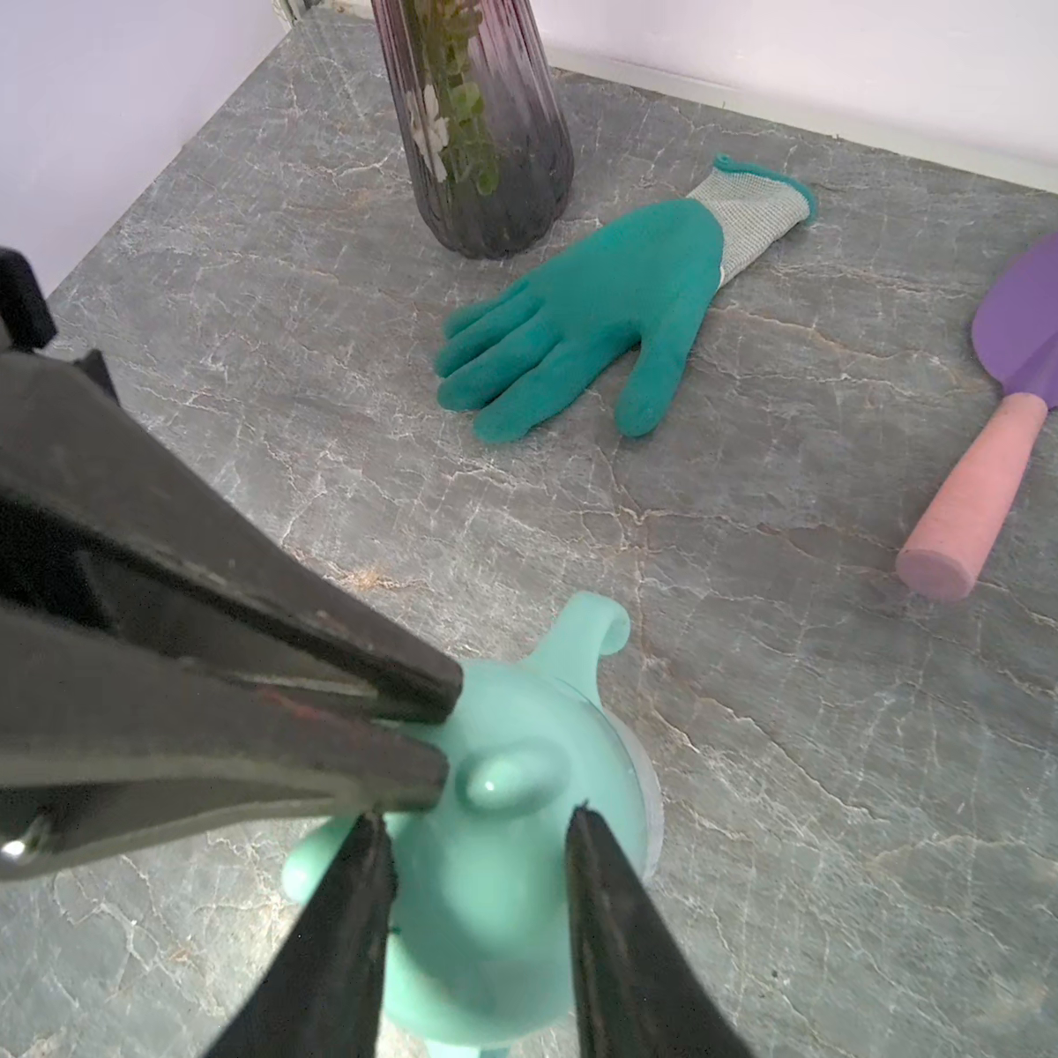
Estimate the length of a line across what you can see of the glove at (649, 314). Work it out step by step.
Real span ~ 18.6 cm
Edges: (476, 416), (772, 243)
Span in the image = sqrt((772 - 476)**2 + (416 - 243)**2) = 343 px
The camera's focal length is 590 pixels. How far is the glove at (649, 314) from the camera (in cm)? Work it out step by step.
Depth = focal length * real span / span in the image = 590 * 18.6 / 343 = 32.0 cm
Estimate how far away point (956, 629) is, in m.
0.248
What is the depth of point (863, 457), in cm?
28.3
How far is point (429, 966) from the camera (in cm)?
9.4
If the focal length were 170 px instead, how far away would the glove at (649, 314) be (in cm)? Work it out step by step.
Depth = focal length * real span / span in the image = 170 * 18.6 / 343 = 9.2 cm
